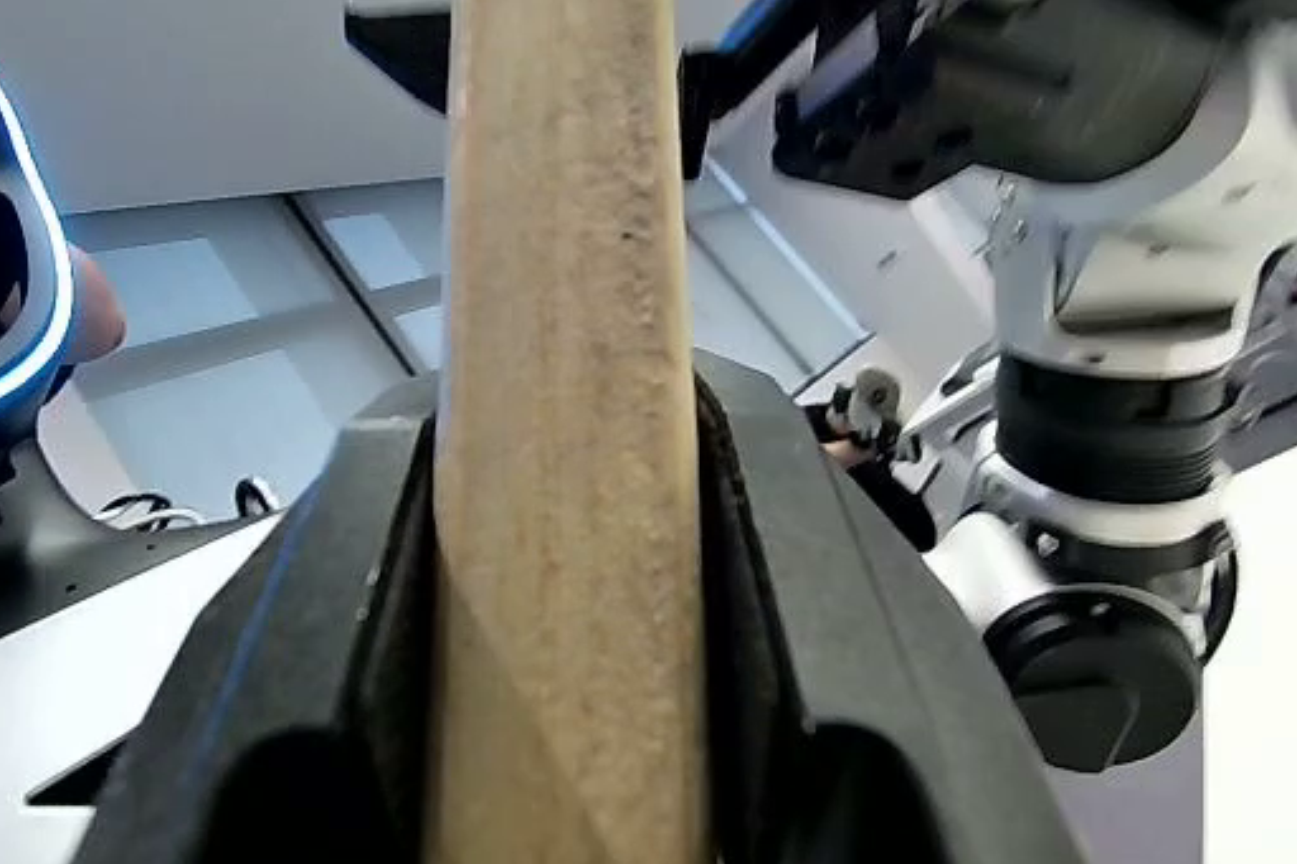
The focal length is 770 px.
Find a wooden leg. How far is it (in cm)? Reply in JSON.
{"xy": [568, 776], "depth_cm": 6.1}
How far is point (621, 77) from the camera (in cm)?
7.8
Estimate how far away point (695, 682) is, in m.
0.06
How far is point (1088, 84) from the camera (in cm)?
14.4
